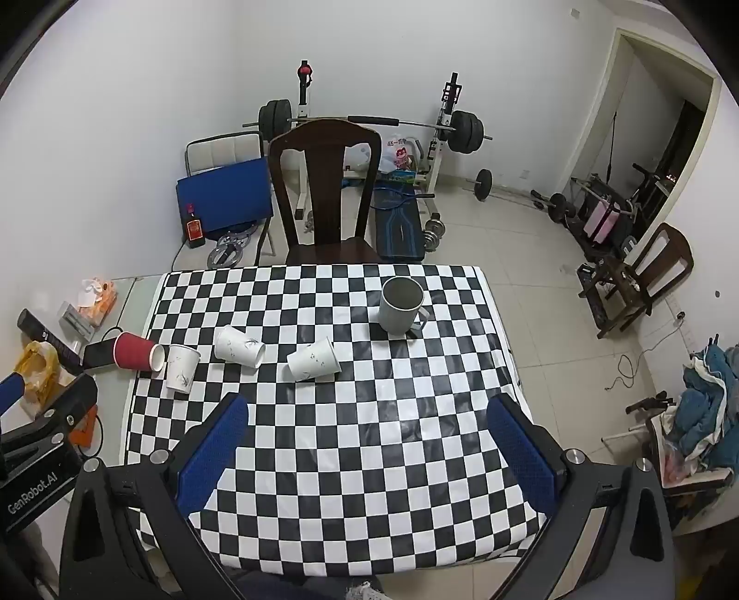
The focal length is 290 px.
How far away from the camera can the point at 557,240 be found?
2179 mm

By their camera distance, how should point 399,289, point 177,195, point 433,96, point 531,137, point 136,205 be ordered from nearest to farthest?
point 399,289
point 136,205
point 177,195
point 433,96
point 531,137

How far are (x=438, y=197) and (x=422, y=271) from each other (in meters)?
1.869

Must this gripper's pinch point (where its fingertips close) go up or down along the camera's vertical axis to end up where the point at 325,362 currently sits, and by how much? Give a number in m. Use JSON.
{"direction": "down", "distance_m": 0.052}

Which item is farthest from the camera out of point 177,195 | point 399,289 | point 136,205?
point 177,195

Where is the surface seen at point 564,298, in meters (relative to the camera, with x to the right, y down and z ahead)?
(1.466, -0.109, 1.751)

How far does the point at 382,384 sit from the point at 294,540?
35.3 centimetres

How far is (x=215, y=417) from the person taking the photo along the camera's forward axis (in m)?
0.090

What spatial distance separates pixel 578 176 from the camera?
2114 millimetres

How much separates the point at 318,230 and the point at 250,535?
3.624 feet

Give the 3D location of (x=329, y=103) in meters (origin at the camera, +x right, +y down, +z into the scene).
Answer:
(-0.286, -1.593, 1.716)

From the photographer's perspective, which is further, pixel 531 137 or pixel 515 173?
pixel 515 173

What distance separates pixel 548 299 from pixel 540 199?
54.26 inches

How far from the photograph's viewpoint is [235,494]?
40.3 centimetres

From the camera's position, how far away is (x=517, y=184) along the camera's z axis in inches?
93.83

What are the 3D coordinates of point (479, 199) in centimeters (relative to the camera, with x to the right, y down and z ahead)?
(104.3, -106.2, 234.7)

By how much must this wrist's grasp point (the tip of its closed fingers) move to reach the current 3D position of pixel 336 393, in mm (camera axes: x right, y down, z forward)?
(-61, 120, 408)

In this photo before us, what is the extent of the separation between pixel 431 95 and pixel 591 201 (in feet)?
6.830

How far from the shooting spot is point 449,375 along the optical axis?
1.887ft

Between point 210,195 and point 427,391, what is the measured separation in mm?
1230

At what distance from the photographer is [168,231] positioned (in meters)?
1.021

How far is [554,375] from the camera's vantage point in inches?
54.79

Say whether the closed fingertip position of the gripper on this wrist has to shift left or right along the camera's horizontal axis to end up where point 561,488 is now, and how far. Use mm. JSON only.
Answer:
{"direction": "right", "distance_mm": 55}

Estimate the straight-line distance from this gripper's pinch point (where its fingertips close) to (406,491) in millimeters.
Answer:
425

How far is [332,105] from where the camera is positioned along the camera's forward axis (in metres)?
1.735

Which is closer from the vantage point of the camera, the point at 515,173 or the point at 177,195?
the point at 177,195

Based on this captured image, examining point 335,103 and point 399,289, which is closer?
point 399,289
